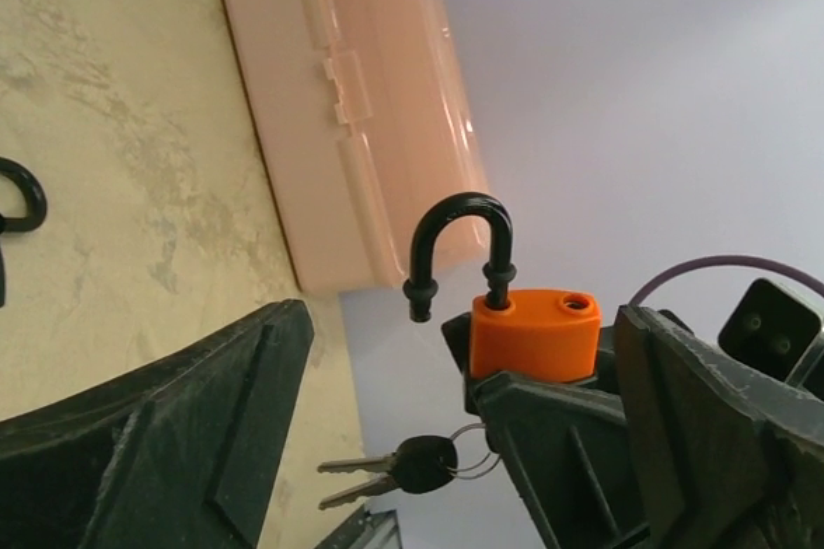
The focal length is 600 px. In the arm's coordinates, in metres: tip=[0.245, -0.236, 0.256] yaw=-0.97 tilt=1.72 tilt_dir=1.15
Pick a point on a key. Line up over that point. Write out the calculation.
Key: at (414, 469)
Going straight down, the gripper lands: left of the image
Gap right in the image ≈ 0.079 m
Gap up in the image ≈ 0.056 m
Image right, in the arm's axes = (cos(yaw), sin(yaw)) = (cos(-0.97), sin(-0.97)) = (0.565, -0.825)
Image up, in the arm's axes = (-sin(yaw), cos(yaw)) = (0.825, 0.565)
Move = gap right * image right + gap up * image up = 0.079 * (0.565, -0.825) + 0.056 * (0.825, 0.565) = (0.091, -0.034) m
Target = tip + move = (0.245, -0.236) + (0.091, -0.034) = (0.336, -0.270) m
Distance to move = sqrt(0.091^2 + (-0.034)^2) = 0.097 m
Lined up before moving (within 0.02 m)? 0.097 >= 0.02, so no
